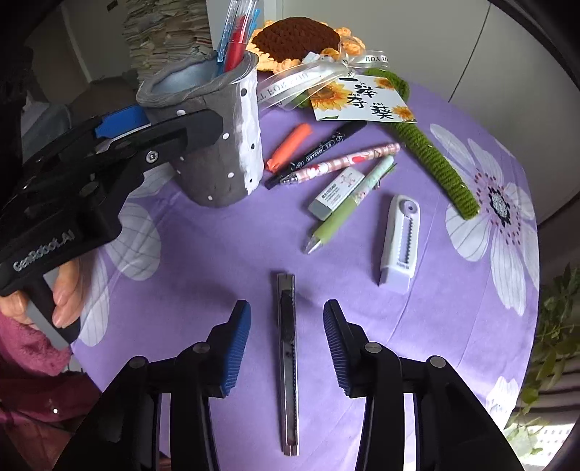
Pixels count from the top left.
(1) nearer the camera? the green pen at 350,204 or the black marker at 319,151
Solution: the green pen
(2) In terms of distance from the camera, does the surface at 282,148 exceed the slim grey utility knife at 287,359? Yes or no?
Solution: yes
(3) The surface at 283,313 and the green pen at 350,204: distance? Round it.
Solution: 9cm
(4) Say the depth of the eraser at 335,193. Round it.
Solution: 16cm
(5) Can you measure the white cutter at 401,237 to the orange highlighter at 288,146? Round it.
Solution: 12cm
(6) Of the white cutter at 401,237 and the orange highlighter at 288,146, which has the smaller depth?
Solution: the white cutter
